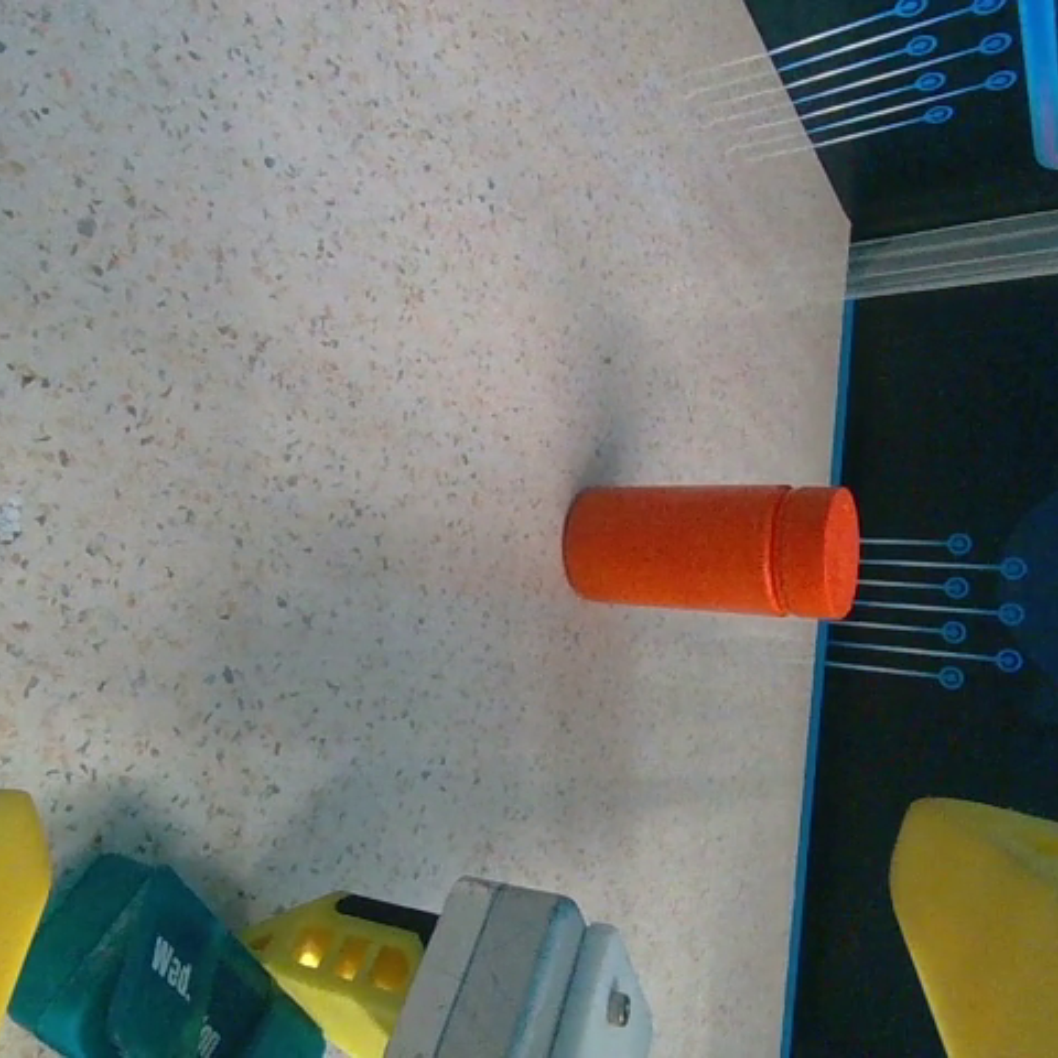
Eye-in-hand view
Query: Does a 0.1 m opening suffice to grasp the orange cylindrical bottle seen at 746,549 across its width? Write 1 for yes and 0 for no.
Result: 1
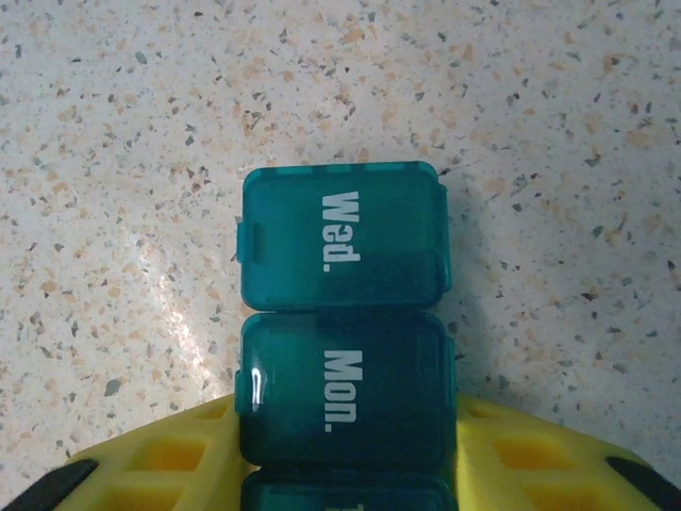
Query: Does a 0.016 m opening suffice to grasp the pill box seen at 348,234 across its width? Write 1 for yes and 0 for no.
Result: 0
